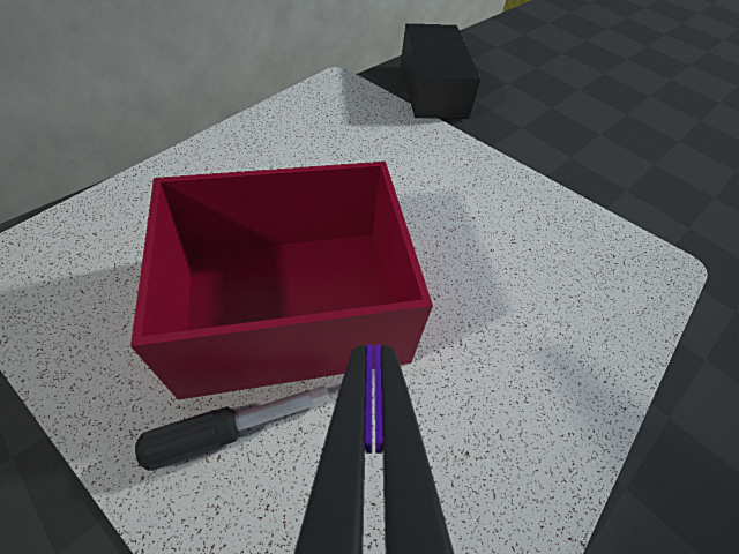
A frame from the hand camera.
The bin seen at (271, 272) — depth? [inches] Answer in a sentence.
Answer: The range from the camera to the bin seen at (271, 272) is 11.8 in.
Is the spot at pixel (677, 516) farther from the camera than the block seen at (438, 72), or is it the other way around? Answer in a sentence.
Answer: Given the spot at pixel (677, 516) and the block seen at (438, 72), the farther one from the lens is the block seen at (438, 72).
is the screwdriver seen at (214, 429) closer than 4.6 in to the camera
Answer: no
